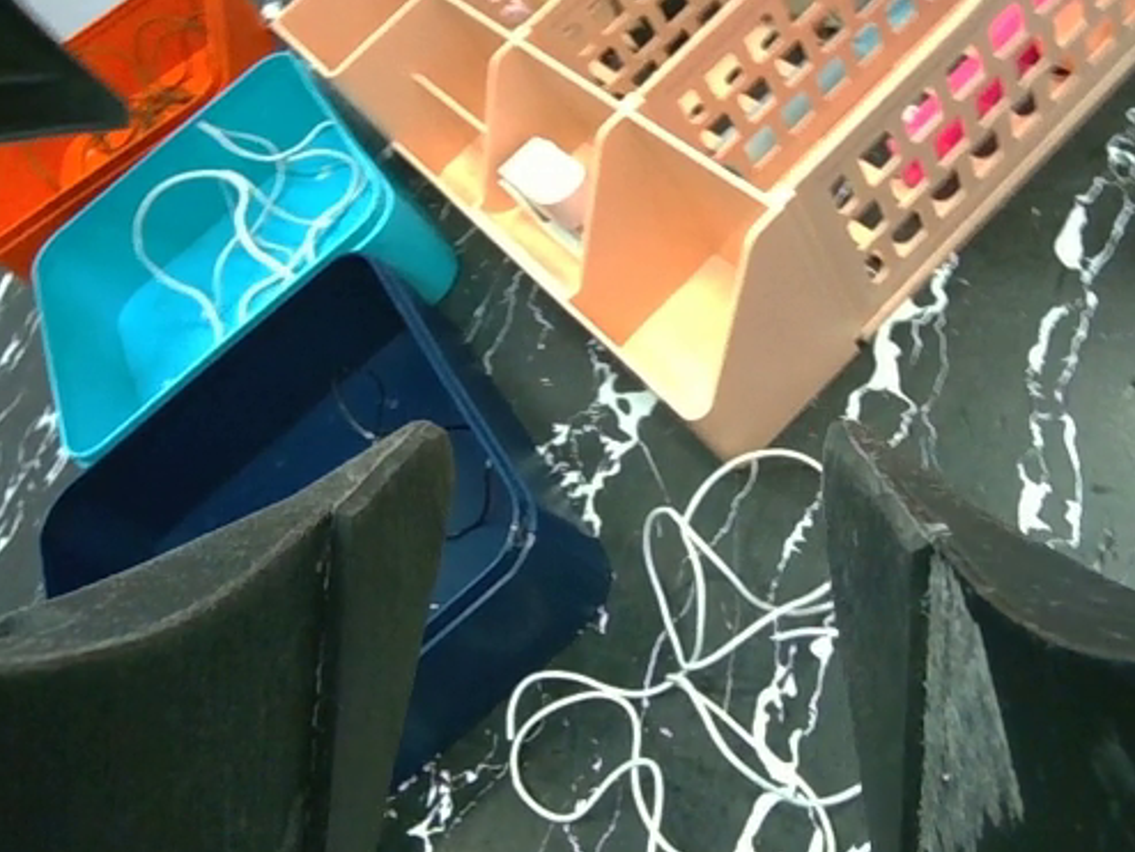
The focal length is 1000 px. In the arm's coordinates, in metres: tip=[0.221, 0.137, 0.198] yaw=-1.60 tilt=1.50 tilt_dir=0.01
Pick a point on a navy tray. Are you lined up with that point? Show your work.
Navy tray: at (235, 432)
Where the gripper would land, going straight down: (922, 724)
Gap right in the image ≈ -0.283 m
Gap up in the image ≈ 0.149 m
Image right, in the arm's axes = (cos(yaw), sin(yaw)) = (cos(-1.60), sin(-1.60)) = (-0.029, -1.000)
Image up, in the arm's axes = (-sin(yaw), cos(yaw)) = (1.000, -0.029)
Move = gap right · image right + gap up · image up = -0.283 · (-0.029, -1.000) + 0.149 · (1.000, -0.029) = (0.157, 0.279) m
New position = tip + move = (0.221, 0.137) + (0.157, 0.279) = (0.378, 0.416) m
Distance to move = √(0.157² + 0.279²) = 0.320 m
Lined up (within 0.02 m)? 0.320 ≥ 0.02, so no
